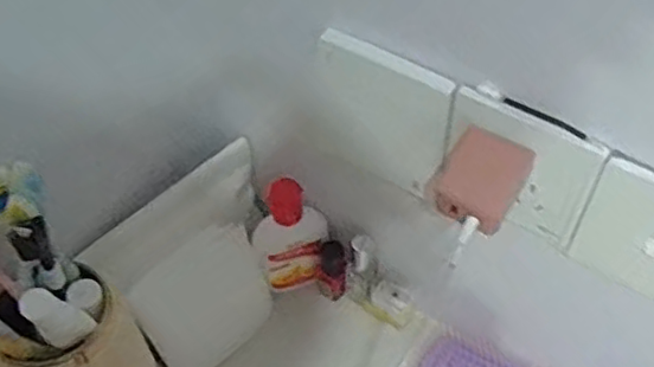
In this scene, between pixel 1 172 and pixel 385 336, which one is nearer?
pixel 1 172

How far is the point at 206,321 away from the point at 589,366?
295mm

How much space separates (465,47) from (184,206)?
0.282 m

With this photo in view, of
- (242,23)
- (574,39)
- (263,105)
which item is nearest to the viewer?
(242,23)

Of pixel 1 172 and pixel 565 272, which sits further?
pixel 565 272

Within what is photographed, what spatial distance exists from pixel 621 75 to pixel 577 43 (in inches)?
2.35

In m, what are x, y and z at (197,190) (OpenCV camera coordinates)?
(-0.096, 0.005, 0.554)

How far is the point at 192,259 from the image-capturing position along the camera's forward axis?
546mm

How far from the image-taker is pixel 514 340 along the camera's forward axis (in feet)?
1.770

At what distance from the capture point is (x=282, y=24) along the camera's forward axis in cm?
52.7

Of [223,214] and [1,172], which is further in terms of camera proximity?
[223,214]

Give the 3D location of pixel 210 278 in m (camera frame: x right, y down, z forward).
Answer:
(-0.089, 0.074, 0.564)

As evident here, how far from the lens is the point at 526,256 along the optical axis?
20.19 inches

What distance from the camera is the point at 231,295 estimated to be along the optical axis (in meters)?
0.580

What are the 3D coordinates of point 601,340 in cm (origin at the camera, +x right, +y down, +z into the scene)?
(20.2, 11.6, 52.0)

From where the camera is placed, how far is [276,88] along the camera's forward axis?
55.3cm

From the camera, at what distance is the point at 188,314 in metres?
0.563

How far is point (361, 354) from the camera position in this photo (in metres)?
0.579

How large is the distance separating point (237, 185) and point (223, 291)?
0.085 metres

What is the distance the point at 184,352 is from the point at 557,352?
0.933 feet

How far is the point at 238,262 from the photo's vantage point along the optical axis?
0.570 meters

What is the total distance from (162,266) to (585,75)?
1.439ft

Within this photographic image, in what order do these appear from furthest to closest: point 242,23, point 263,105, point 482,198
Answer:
point 263,105 > point 242,23 > point 482,198
